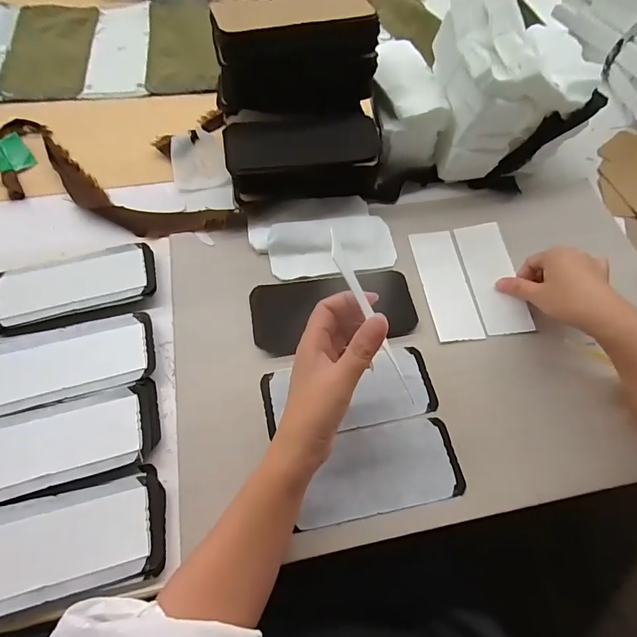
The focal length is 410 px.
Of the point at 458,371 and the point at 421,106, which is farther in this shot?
the point at 421,106

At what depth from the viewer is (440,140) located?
523 mm

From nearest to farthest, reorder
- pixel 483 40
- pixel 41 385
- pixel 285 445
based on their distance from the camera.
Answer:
pixel 285 445 < pixel 41 385 < pixel 483 40

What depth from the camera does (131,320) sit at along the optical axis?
0.426 m

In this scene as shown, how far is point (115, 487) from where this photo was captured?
347mm

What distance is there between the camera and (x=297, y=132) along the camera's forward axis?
50.3 cm

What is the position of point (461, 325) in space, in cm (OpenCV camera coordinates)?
(15.5, 0.8, 44.6)

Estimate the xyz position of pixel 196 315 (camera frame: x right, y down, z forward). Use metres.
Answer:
(-0.131, -0.003, 0.445)

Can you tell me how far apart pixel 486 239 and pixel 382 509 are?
33.0 cm

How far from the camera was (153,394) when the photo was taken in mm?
390

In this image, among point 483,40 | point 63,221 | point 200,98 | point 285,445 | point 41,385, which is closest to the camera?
point 285,445

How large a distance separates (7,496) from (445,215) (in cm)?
53.1

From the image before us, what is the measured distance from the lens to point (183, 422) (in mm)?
388

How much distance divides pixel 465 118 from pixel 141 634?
0.547 m

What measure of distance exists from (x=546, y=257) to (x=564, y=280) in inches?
1.31

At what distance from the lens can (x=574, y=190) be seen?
0.546 meters

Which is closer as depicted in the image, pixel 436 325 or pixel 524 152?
pixel 436 325

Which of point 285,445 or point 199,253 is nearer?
point 285,445

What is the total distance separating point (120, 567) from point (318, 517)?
156 mm

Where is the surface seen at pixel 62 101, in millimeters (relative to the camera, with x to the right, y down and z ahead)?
(-364, -308, 586)

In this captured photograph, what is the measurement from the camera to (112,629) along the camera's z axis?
25.4 centimetres

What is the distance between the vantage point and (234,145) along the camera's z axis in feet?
1.524

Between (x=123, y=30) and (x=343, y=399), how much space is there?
719 millimetres
